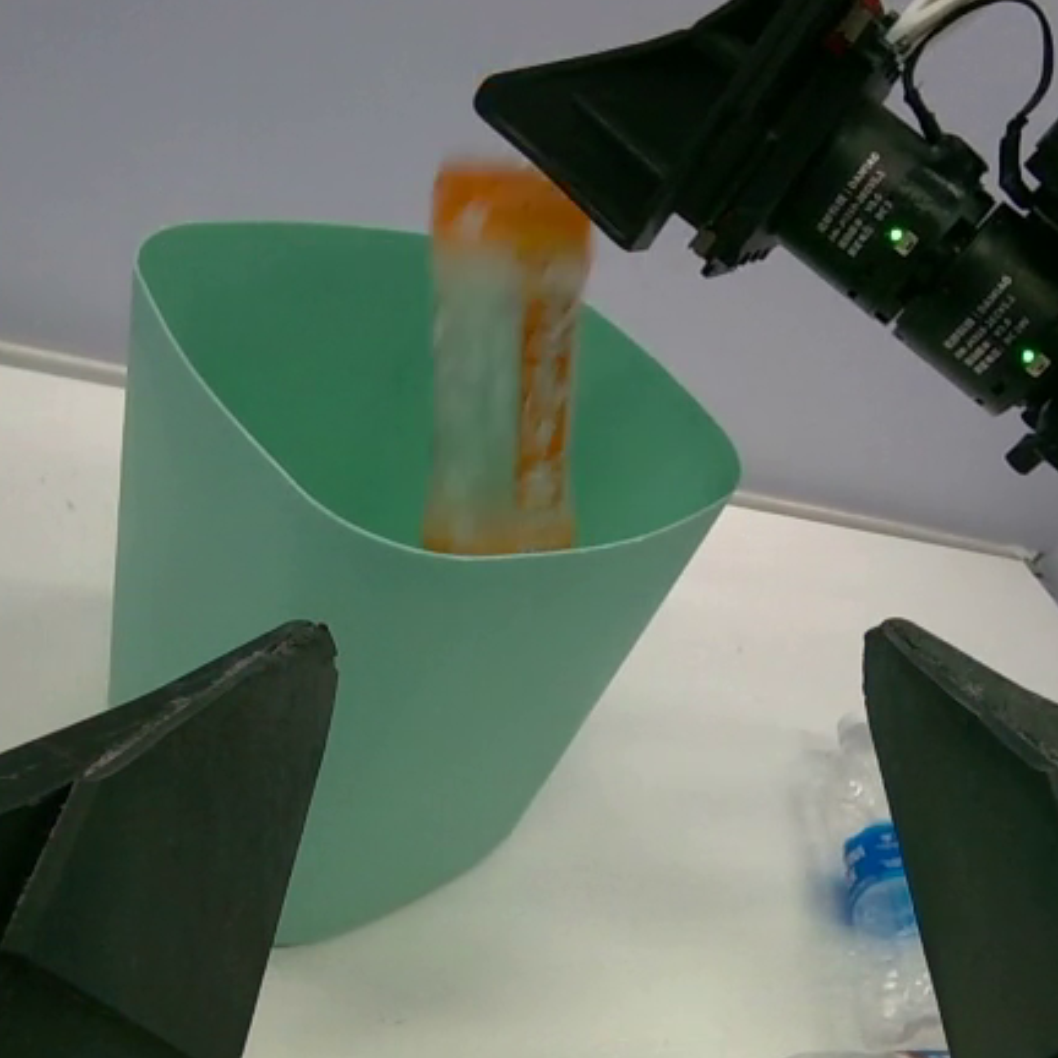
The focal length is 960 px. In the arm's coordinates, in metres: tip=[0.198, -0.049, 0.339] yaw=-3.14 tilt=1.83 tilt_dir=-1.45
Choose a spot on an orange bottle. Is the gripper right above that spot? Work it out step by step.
Orange bottle: pixel (513, 243)
Where the gripper would land: below the image
Error right in the image: about -0.032 m
Error up in the image: about 0.206 m
Image right, in the arm's axes = (cos(yaw), sin(yaw)) = (cos(-3.14), sin(-3.14)) = (-1.000, -0.002)
Image up, in the arm's axes = (-sin(yaw), cos(yaw)) = (0.002, -1.000)
Move = error right * image right + error up * image up = -0.032 * (-1.000, -0.002) + 0.206 * (0.002, -1.000) = (0.032, -0.206) m
Target = tip + move = (0.198, -0.049) + (0.032, -0.206) = (0.230, -0.255) m
Distance to move = sqrt(0.032^2 + (-0.206)^2) = 0.208 m
Lined up (within 0.02 m)? 0.208 >= 0.02, so no
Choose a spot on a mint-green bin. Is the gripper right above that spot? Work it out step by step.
Mint-green bin: pixel (277, 422)
Where the gripper would land: below the image
Error right in the image: about -0.107 m
Error up in the image: about 0.280 m
Image right, in the arm's axes = (cos(yaw), sin(yaw)) = (cos(-3.14), sin(-3.14)) = (-1.000, -0.002)
Image up, in the arm's axes = (-sin(yaw), cos(yaw)) = (0.002, -1.000)
Move = error right * image right + error up * image up = -0.107 * (-1.000, -0.002) + 0.280 * (0.002, -1.000) = (0.108, -0.280) m
Target = tip + move = (0.198, -0.049) + (0.108, -0.280) = (0.306, -0.329) m
Distance to move = sqrt(0.108^2 + (-0.280)^2) = 0.300 m
Lined up (within 0.02 m)? 0.300 >= 0.02, so no
